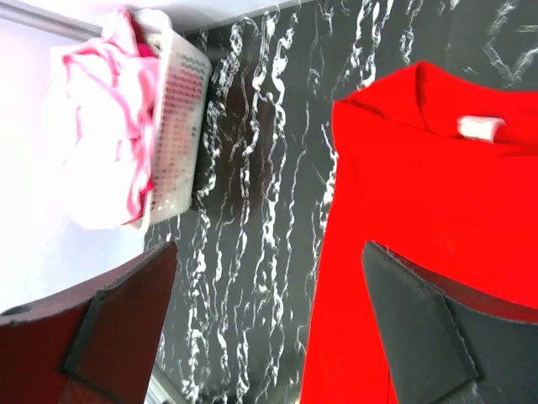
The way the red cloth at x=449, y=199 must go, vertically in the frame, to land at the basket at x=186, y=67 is up.
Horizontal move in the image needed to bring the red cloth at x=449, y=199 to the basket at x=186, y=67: left.
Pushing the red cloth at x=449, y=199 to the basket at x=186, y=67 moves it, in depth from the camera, farther
